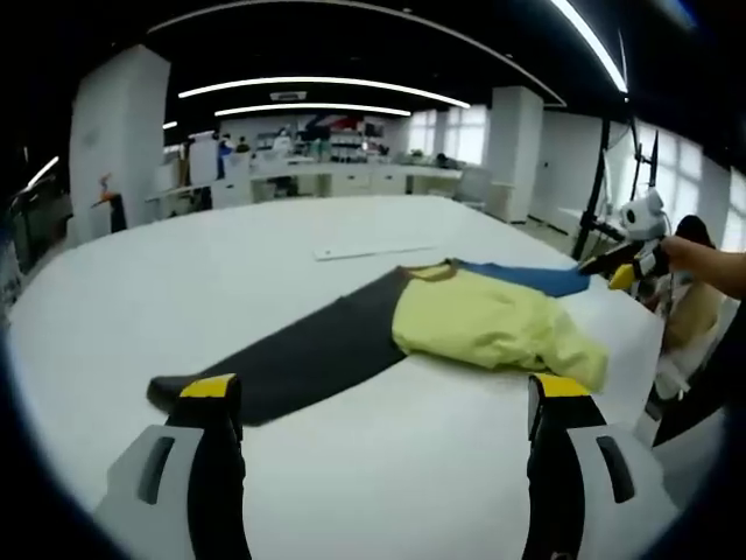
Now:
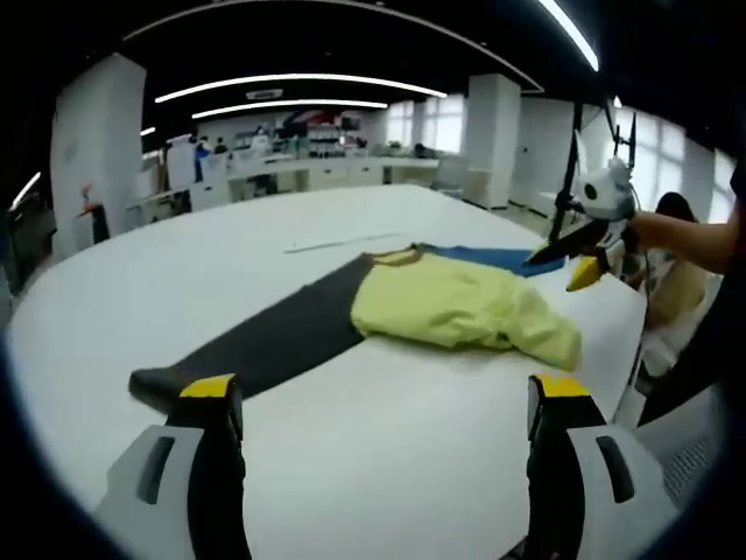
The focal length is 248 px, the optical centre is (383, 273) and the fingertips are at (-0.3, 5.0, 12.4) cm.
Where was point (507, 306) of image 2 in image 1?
[544, 328]
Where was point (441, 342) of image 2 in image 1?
[482, 363]
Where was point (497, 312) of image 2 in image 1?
[533, 334]
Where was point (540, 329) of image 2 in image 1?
[571, 352]
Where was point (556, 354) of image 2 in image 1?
[584, 376]
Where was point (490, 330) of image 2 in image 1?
[528, 352]
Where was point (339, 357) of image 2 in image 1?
[381, 375]
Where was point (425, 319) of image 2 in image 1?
[468, 339]
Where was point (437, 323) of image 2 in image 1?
[481, 344]
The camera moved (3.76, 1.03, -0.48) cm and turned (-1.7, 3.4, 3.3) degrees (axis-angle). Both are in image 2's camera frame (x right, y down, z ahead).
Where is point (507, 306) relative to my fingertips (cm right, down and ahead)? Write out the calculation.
Match in image 1: (544, 328)
Lens distortion: too large to triangulate
Estimated depth ≈ 28.2 cm
Right of the camera ≈ 15.6 cm
Down from the camera ≈ 4.1 cm
Offset = (right, down, depth) - fingertips = (15.6, 4.1, 28.2) - (-0.3, 5.0, 12.4) = (15.9, -0.9, 15.8) cm
Between the fingers? no
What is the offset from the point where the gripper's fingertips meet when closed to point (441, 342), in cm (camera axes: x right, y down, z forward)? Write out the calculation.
Match in image 1: (482, 363)
Lens distortion: too large to triangulate
Estimated depth ≈ 26.7 cm
Right of the camera ≈ 6.5 cm
Down from the camera ≈ 7.8 cm
Offset = (right, down, depth) - fingertips = (6.5, 7.8, 26.7) - (-0.3, 5.0, 12.4) = (6.8, 2.8, 14.3) cm
Between the fingers? no
